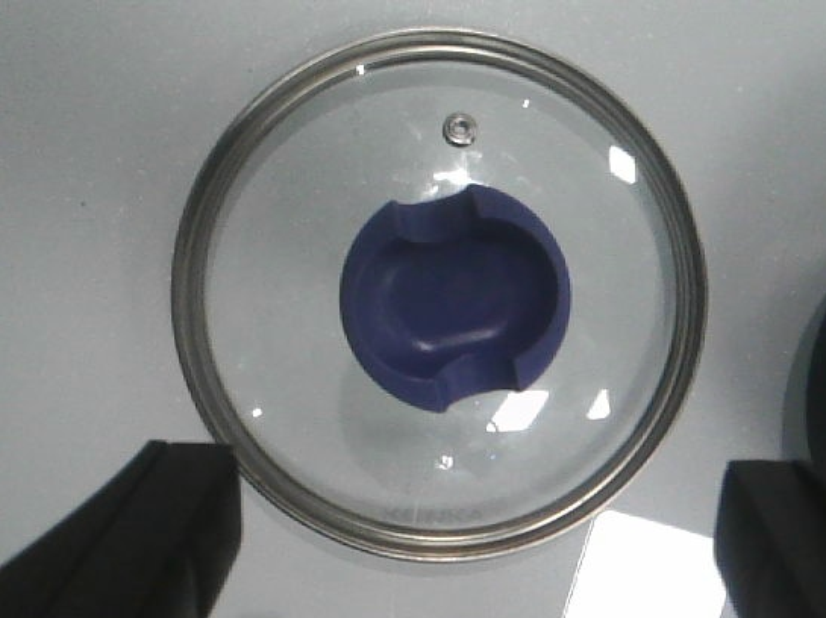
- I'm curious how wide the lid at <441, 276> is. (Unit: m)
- Roughly 0.175 meters
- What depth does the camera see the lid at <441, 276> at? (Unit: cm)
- Roughly 20.7 centimeters
